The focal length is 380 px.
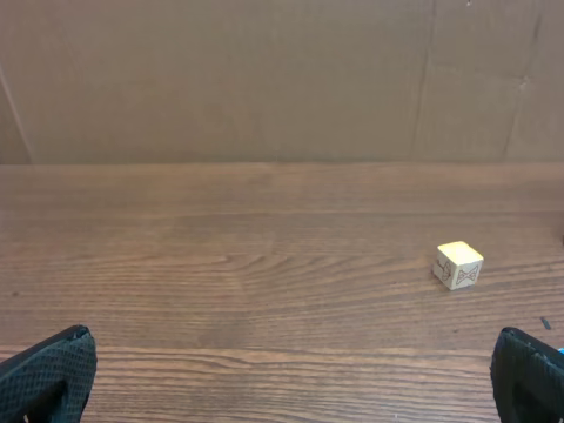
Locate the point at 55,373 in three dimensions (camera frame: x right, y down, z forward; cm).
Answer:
(-4.4, 3.2, 7.5)

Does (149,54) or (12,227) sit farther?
(149,54)

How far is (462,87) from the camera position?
55.6 cm

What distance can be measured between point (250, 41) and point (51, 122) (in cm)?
35.5

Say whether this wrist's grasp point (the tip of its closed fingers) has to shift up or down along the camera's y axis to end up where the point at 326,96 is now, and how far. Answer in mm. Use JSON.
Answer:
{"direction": "up", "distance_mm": 207}

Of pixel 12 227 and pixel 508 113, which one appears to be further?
pixel 508 113

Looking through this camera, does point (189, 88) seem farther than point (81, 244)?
Yes

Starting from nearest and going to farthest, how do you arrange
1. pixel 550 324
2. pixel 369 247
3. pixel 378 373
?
pixel 378 373
pixel 550 324
pixel 369 247

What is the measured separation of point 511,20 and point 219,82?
1.367 feet

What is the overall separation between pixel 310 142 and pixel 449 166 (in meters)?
0.215

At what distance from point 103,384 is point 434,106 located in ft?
1.790

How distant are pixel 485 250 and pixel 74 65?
2.003 ft

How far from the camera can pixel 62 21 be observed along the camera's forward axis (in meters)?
0.543

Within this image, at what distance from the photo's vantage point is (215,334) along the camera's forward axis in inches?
12.32

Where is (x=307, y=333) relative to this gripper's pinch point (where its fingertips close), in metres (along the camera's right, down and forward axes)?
(0.020, 0.065, 0.213)

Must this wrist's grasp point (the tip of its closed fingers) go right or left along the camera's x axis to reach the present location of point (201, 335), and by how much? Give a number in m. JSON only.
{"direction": "left", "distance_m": 0.066}

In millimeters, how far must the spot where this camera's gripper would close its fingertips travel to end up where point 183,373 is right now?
218

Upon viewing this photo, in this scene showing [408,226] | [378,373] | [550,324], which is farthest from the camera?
[408,226]

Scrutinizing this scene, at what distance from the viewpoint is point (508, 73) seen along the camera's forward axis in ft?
1.780

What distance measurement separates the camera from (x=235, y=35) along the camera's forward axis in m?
0.539

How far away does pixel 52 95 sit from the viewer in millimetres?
600

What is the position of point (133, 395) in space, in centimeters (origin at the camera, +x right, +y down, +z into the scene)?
(-10.5, 13.0, 26.8)

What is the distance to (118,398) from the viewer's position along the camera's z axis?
267mm

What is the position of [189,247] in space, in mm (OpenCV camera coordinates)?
(-101, 40, 422)

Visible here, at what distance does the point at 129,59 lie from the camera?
564 mm

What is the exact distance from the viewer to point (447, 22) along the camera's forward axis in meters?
0.514

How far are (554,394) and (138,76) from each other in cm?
62.0
